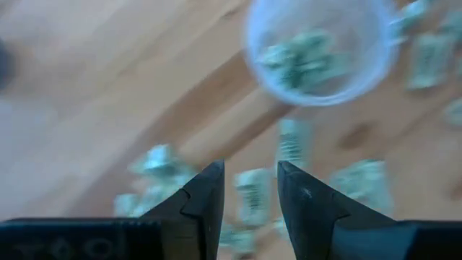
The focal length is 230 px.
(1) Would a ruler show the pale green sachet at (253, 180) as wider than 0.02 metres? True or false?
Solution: True
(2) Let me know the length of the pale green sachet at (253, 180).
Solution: Estimated 0.059 metres.
